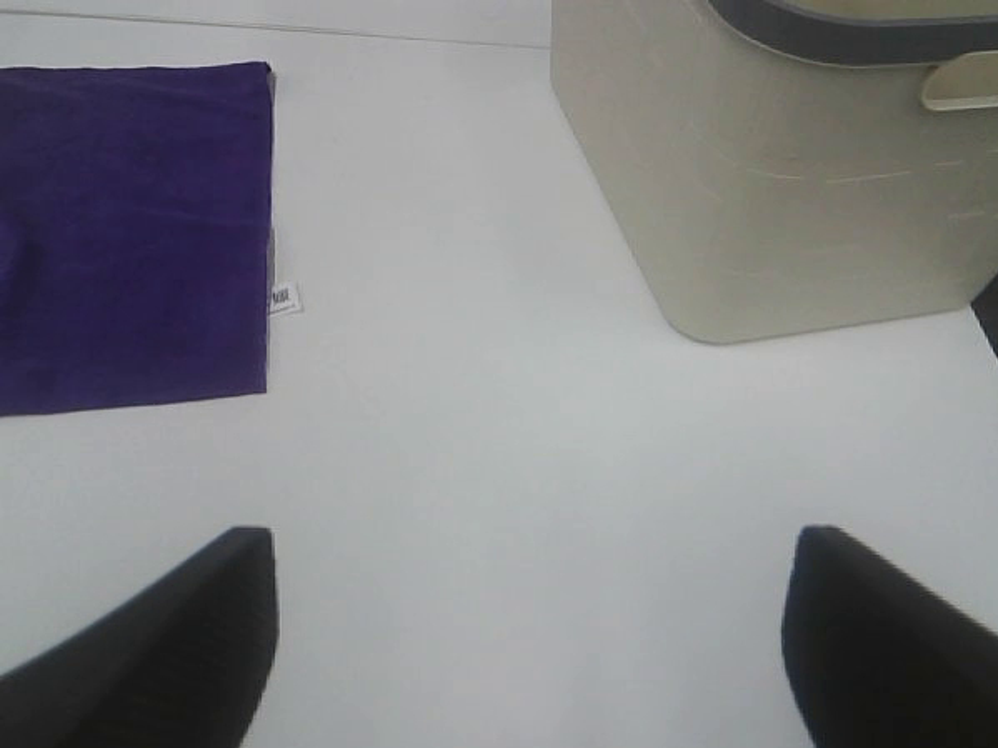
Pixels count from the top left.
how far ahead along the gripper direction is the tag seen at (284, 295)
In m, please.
Along the gripper's pointing direction, the tag seen at (284, 295) lies ahead of the fingertips by 0.362 m.
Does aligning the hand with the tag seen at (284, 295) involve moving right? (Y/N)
N
